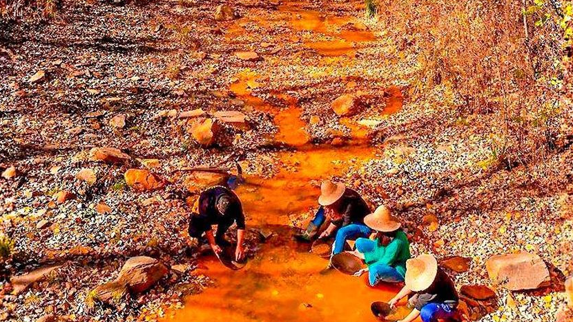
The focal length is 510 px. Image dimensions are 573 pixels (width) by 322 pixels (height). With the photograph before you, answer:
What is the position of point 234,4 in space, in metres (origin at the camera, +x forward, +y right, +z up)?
(14.24, -1.45, 4.33)

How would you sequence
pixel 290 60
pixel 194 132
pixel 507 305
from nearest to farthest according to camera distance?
1. pixel 507 305
2. pixel 194 132
3. pixel 290 60

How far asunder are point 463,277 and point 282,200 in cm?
240

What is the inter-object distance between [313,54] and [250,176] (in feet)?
16.2

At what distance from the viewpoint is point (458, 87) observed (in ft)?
27.3

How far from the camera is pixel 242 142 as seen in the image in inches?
303

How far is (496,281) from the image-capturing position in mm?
4862

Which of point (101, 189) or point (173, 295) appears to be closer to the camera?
point (173, 295)

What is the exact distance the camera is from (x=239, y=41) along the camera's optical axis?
38.0 feet

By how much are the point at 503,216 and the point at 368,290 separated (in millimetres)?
1815

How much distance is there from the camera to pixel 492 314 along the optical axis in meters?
4.58

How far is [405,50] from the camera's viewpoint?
10.6 metres

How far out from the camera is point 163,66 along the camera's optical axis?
9.96m

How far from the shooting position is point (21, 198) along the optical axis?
19.4ft

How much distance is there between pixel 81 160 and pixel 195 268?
2.58 m

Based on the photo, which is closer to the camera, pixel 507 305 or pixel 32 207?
pixel 507 305

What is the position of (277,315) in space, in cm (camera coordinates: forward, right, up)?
(466, -9, -145)

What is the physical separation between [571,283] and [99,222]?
15.9 ft

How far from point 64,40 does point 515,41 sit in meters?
8.24

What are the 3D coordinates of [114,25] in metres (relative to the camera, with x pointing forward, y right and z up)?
(11.47, -3.86, 3.03)

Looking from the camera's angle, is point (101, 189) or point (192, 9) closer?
point (101, 189)

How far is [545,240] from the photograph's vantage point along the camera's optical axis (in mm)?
5108

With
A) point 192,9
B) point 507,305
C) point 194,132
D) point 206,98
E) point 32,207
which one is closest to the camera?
point 507,305
